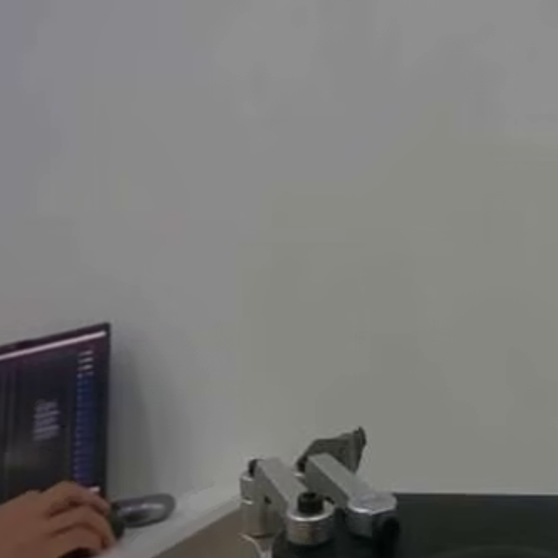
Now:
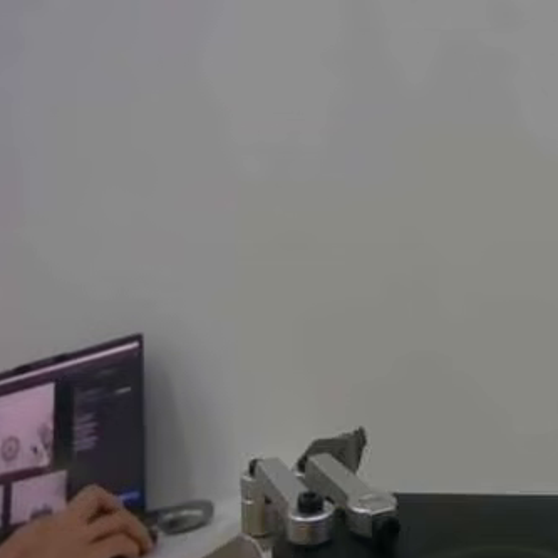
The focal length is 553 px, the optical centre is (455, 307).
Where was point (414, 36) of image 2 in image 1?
[400, 40]
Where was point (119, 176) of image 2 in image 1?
[93, 162]
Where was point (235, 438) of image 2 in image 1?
[204, 433]
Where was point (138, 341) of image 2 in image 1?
[105, 330]
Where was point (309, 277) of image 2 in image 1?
[283, 274]
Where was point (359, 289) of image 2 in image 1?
[333, 289]
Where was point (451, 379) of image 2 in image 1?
[421, 382]
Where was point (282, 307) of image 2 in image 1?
[255, 303]
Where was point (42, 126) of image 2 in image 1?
[14, 106]
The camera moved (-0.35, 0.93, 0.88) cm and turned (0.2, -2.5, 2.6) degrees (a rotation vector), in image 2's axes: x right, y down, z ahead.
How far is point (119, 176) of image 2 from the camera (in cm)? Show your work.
Match in image 1: (93, 162)
Lens distortion: small
Corrected for the turn = (93, 162) rotated by (-0.2, 2.5, -2.6) degrees = (121, 184)
Shift in y = 184 - 176 = 8 px, too small to triangulate
Depth ≈ 78.2 cm
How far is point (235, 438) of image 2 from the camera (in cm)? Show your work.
Match in image 1: (204, 433)
Lens distortion: small
Corrected for the turn = (204, 433) rotated by (-0.2, 2.5, -2.6) degrees = (238, 443)
Shift in y = 443 - 438 = 5 px, too small to triangulate
Depth ≈ 74.1 cm
